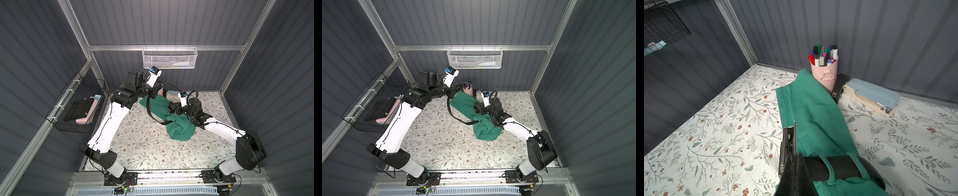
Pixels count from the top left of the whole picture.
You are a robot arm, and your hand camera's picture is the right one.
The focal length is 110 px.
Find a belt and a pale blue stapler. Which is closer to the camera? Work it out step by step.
Belt: pixel (837, 167), depth ≈ 20.2 cm
Pale blue stapler: pixel (871, 96), depth ≈ 31.7 cm
Comparison: 20.2 < 31.7
Closer to the camera: belt
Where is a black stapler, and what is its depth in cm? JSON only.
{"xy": [837, 88], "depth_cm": 37.5}
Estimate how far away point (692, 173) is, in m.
0.339
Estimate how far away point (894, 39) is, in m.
0.296
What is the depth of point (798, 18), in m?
0.405
